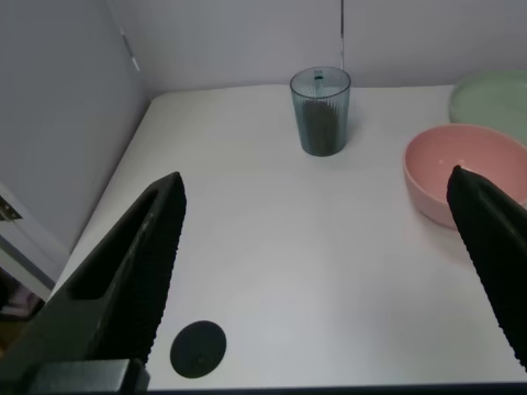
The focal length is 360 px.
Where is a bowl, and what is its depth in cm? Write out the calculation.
Position in the image: (464, 144)
Edges: (409, 191), (526, 148)
Apparent size = sqrt((526 - 409)**2 + (191 - 148)**2) = 125 px
Actual size ~ 15.2 cm
Depth = focal length * actual size / apparent size = 360 * 15.2 / 125 = 43.8 cm
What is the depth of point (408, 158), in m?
0.441
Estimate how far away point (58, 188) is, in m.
0.462
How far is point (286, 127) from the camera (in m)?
0.614
